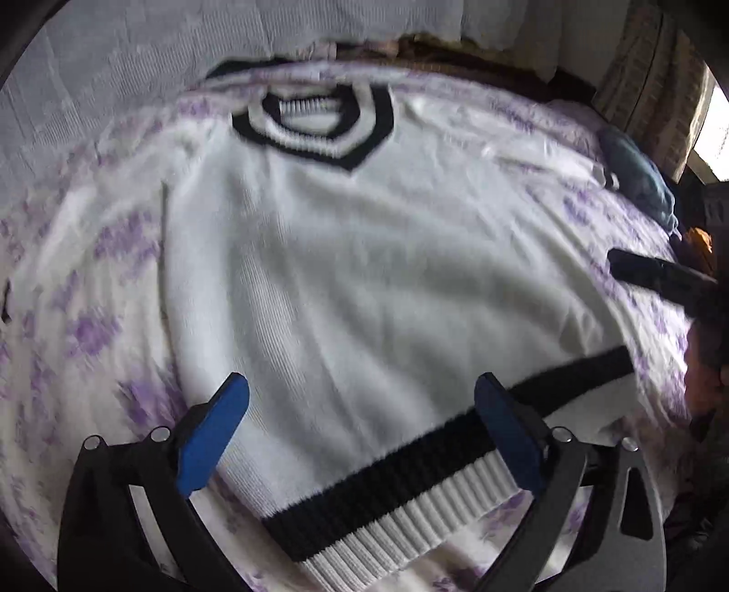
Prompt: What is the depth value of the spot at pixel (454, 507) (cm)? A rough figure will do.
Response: It's about 10 centimeters away.

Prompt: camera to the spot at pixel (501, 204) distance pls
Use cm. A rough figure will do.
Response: The depth is 22 centimeters.

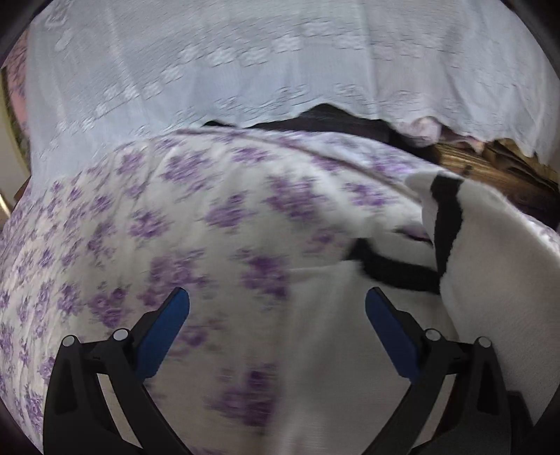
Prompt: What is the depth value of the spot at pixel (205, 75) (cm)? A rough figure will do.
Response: It's about 31 centimeters away.

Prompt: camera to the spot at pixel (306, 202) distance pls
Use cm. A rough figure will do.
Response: The depth is 23 centimeters.

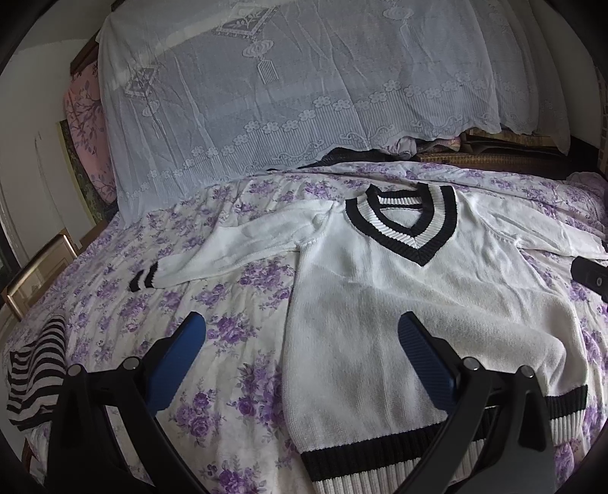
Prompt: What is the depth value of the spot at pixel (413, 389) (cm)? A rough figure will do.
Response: It's about 15 centimeters away.

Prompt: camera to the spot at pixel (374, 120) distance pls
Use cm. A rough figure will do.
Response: The depth is 59 centimeters.

